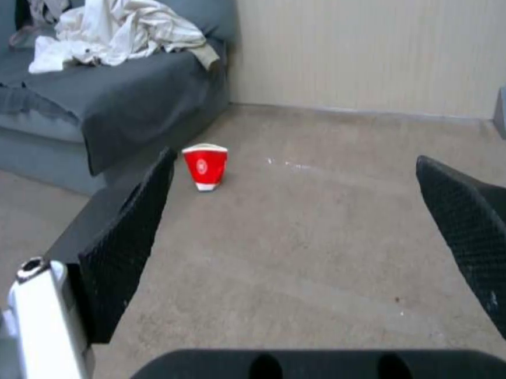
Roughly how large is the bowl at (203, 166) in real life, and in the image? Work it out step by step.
Real size ≈ 12.9 cm
Edge pixels: (190, 172), (227, 158)
Apparent size = √((227 - 190)² + (172 - 158)²) = 40 px
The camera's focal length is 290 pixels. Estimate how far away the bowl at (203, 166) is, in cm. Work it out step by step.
Distance = focal length × real size / apparent size = 290 × 12.9 / 40 = 93.5 cm
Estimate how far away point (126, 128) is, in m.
0.897
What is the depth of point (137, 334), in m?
0.576
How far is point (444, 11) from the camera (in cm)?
104.5
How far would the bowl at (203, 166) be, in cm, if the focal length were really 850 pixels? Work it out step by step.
Distance = focal length × real size / apparent size = 850 × 12.9 / 40 = 274.1 cm
